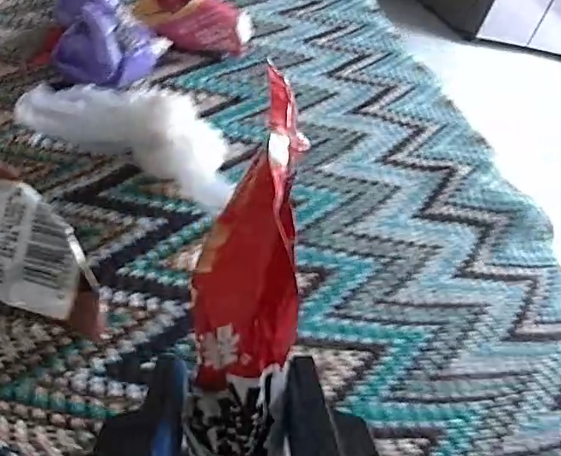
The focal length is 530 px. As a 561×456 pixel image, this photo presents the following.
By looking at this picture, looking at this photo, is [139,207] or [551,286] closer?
[139,207]

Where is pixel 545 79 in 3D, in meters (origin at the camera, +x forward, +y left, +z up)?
(1.973, -1.128, 0.620)

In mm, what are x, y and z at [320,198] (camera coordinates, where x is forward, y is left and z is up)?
(250, -19, 14)

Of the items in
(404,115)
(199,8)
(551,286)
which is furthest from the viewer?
(404,115)

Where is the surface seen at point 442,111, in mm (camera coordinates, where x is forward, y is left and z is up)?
(347, -112, 80)

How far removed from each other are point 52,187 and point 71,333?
0.069 meters

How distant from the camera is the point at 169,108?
0.210 meters

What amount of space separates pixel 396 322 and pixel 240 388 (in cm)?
13.1

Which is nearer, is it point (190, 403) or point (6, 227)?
point (190, 403)

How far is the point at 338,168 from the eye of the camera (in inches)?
10.63

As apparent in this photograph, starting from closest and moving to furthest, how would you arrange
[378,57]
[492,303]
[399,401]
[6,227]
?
[6,227], [399,401], [492,303], [378,57]

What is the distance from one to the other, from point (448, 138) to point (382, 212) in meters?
0.101

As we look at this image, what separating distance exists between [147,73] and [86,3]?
56 mm

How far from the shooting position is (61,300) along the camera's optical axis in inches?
6.29

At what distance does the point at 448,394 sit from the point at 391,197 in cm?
10.9

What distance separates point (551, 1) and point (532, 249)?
6.942 ft

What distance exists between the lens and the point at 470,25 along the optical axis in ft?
6.103

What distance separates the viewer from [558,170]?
142.9 cm

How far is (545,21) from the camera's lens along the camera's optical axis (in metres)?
1.963

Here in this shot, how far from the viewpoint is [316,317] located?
8.05 inches

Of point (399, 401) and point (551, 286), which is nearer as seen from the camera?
point (399, 401)

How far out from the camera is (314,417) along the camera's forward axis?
0.096 metres

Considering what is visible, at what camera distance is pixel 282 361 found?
0.335 feet
